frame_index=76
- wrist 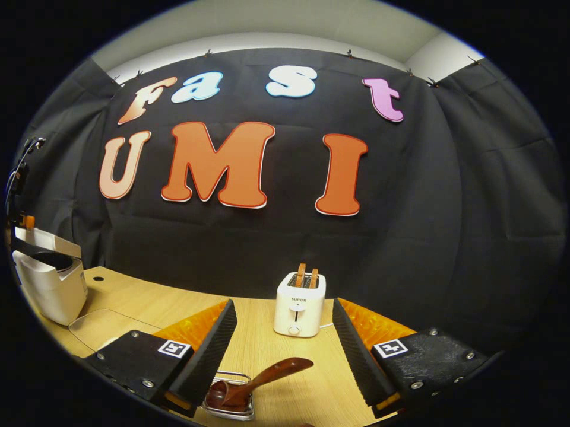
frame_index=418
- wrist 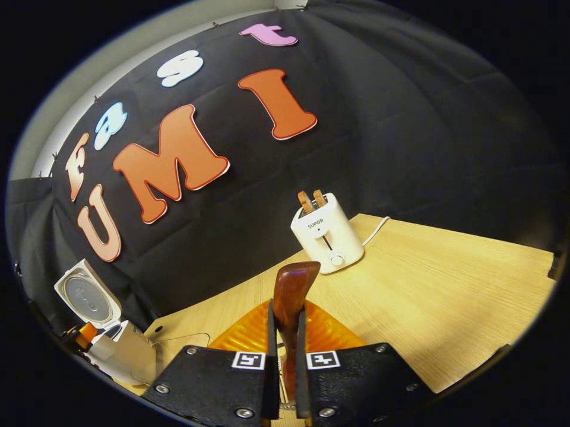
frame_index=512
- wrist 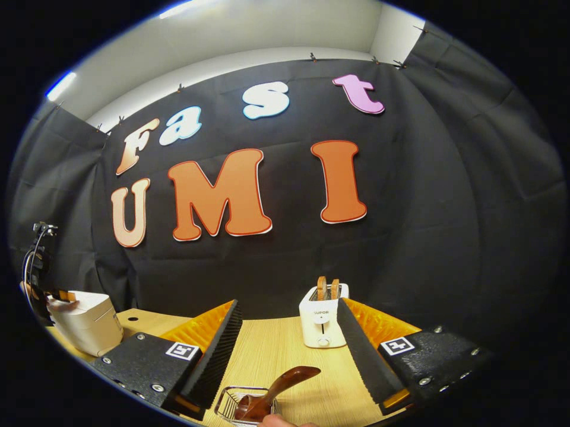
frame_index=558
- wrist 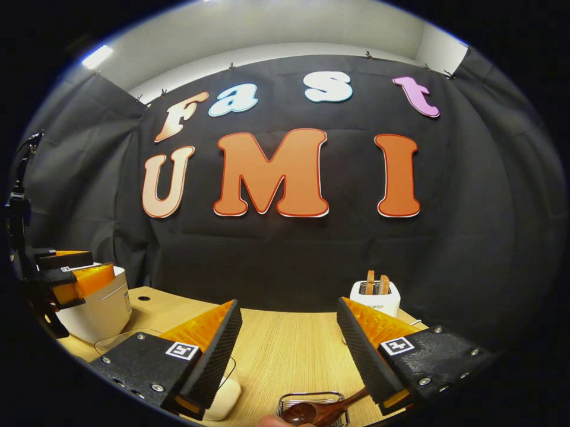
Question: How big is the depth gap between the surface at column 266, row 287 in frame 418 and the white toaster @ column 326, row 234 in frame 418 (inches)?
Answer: 5.0 inches

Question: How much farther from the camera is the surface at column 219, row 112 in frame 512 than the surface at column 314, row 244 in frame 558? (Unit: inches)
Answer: 4.0 inches

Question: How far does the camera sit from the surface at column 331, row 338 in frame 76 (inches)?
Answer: 16.9 inches

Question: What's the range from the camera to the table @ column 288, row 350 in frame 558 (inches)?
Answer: 14.8 inches

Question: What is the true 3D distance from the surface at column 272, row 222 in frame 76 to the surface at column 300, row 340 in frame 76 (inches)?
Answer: 17.4 inches

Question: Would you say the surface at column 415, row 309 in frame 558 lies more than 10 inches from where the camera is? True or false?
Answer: True

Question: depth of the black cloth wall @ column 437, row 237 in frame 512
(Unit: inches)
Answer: 20.6 inches

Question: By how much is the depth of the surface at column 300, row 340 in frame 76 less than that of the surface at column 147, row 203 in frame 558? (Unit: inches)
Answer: 11.7 inches

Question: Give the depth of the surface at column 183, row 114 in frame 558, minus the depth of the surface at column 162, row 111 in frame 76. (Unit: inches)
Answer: 7.7 inches

